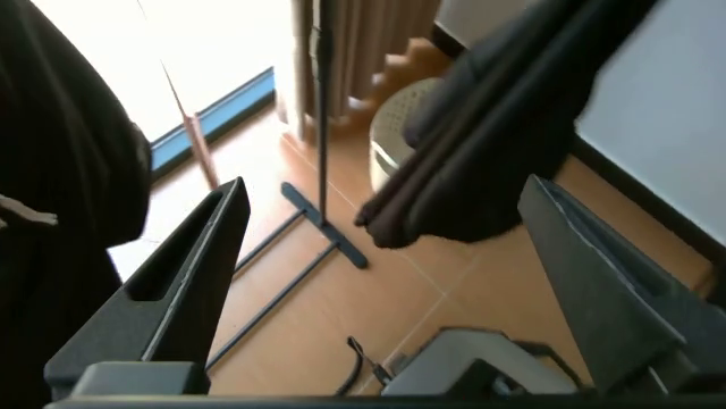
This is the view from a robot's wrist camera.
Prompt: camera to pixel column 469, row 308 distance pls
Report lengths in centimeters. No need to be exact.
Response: 120 cm

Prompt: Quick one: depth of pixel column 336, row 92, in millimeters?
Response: 1280 mm

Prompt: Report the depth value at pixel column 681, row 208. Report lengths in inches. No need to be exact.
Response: 51 in

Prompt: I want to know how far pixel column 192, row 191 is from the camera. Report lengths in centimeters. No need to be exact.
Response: 127 cm

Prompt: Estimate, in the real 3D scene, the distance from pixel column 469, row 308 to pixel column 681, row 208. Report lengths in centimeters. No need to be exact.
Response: 84 cm

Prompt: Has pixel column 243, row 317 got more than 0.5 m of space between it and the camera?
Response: Yes

